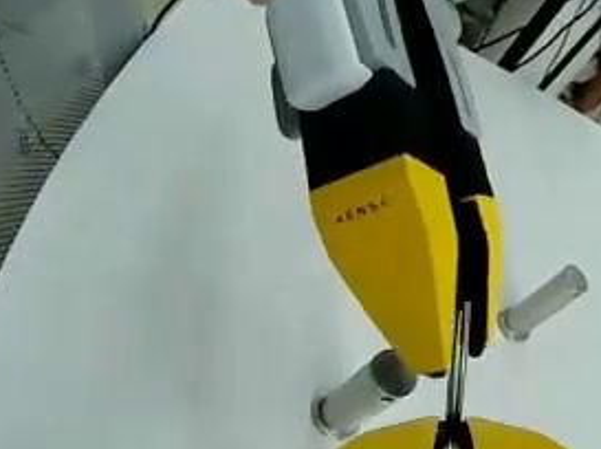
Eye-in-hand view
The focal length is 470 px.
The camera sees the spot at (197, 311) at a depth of 9 inches.
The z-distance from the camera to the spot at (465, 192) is 5 inches.
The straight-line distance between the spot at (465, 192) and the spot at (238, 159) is 7 inches.
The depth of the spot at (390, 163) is 4 inches.
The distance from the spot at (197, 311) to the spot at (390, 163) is 6 inches.
